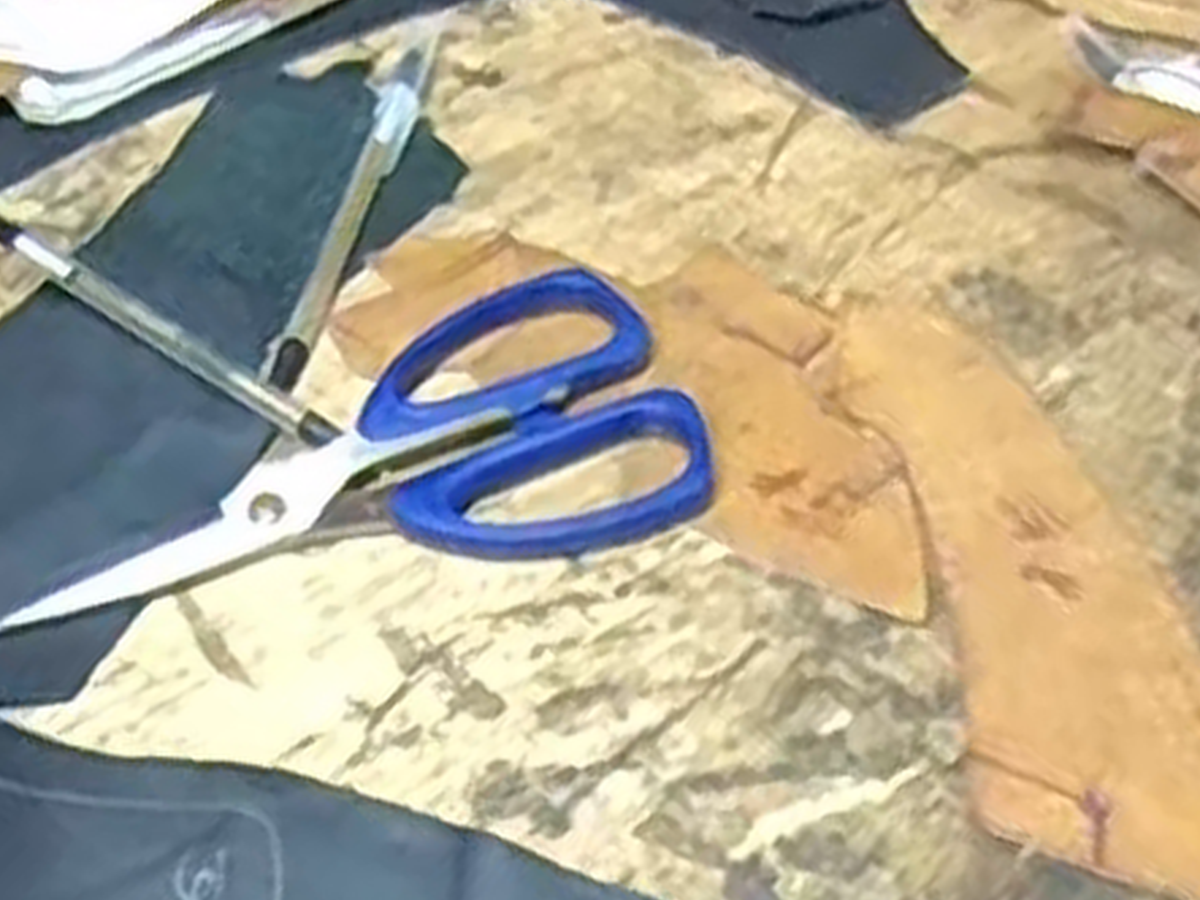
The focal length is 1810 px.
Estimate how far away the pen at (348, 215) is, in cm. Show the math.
Edges: (426, 32), (280, 388)
True span parallel to the image plane ≈ 11.1 cm
Span in pixels = √((426 - 280)² + (388 - 32)²) = 385 px
Depth = focal length · true span / span in pixels = 1810 · 11.1 / 385 = 52.2 cm
